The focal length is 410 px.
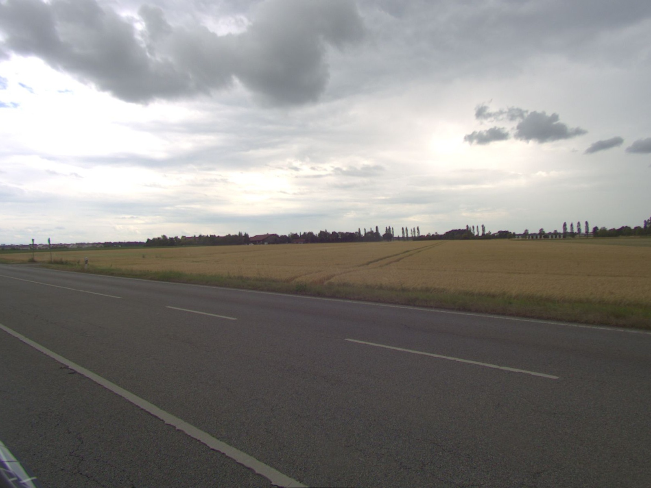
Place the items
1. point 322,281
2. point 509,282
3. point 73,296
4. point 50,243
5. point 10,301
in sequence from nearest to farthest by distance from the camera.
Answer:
point 10,301
point 73,296
point 509,282
point 322,281
point 50,243

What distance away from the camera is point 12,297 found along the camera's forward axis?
13.2m

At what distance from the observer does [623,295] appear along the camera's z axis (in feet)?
36.3

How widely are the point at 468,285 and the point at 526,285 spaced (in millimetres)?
1906

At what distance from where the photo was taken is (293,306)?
10661 mm

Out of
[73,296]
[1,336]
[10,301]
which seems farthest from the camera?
[73,296]

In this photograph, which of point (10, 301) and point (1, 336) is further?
point (10, 301)

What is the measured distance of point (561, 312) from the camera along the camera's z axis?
28.6 ft

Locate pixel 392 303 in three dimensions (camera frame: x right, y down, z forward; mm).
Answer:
(1778, 1553, 10927)

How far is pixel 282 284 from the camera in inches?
639

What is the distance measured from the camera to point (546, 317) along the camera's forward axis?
28.0ft

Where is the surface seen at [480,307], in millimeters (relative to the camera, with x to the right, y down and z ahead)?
(3589, 1431, 9513)

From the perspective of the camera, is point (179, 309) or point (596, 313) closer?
point (596, 313)

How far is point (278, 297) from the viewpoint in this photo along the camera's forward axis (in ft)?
41.9

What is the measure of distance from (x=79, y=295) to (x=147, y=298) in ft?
9.18

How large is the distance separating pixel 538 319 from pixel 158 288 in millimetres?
13214

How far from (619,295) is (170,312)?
1160 cm

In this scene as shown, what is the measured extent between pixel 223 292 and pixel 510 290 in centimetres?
965

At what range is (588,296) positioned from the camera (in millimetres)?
11471

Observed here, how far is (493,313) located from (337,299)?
175 inches

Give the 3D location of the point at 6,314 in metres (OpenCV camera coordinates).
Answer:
(-7.54, 1.63, 9.45)

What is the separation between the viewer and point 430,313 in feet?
30.4

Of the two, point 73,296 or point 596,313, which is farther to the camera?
point 73,296
